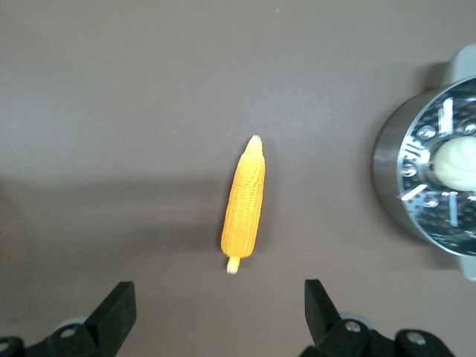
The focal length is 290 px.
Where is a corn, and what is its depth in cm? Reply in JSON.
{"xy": [244, 202], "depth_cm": 40.4}
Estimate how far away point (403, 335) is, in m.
0.10
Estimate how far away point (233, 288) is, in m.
0.46
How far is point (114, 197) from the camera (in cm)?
45.1
